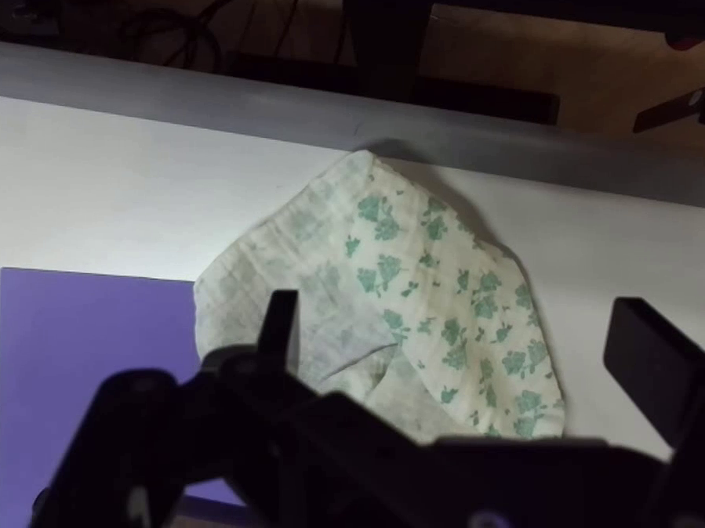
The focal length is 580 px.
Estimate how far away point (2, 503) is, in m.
0.375
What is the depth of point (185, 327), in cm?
35.8
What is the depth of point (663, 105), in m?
0.464
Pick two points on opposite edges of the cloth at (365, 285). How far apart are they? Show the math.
Real size ≈ 19.1 cm
Endpoints: (242, 237), (549, 357)
Apparent size = √((549 - 242)² + (357 - 237)²) = 330 px
